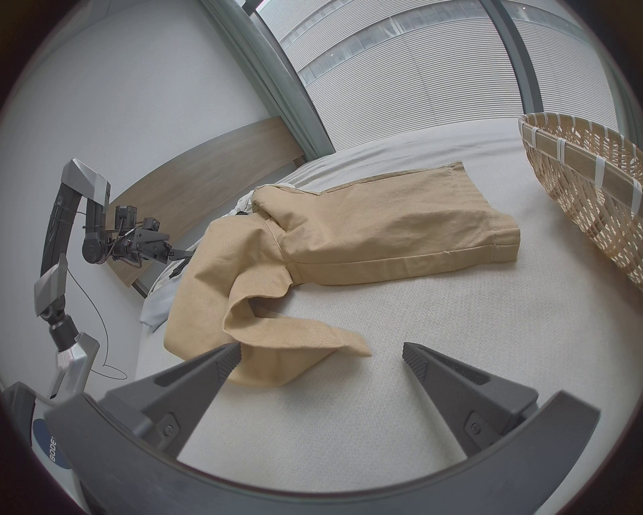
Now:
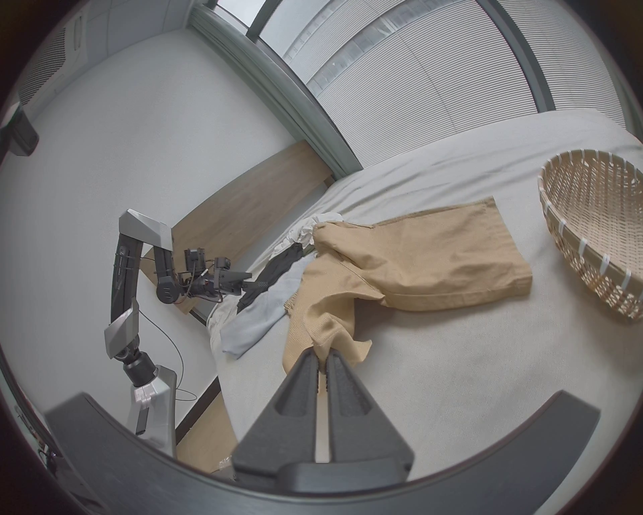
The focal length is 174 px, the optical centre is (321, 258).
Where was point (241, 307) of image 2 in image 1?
[171, 277]
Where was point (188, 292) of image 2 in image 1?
[110, 252]
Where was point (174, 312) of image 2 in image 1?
[116, 283]
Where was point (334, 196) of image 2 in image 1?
[299, 174]
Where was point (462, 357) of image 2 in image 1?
[395, 360]
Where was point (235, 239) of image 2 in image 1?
[187, 209]
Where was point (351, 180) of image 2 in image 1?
[319, 160]
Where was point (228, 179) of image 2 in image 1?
[190, 145]
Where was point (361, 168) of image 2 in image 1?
[333, 152]
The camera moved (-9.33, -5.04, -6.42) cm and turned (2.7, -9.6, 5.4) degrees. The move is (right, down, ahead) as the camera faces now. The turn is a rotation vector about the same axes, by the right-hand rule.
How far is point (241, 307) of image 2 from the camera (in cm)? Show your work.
In image 1: (171, 277)
Lens distortion: too large to triangulate
Depth ≈ 55.3 cm
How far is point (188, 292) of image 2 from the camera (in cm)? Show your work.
In image 1: (110, 252)
Lens distortion: too large to triangulate
Depth ≈ 37.2 cm
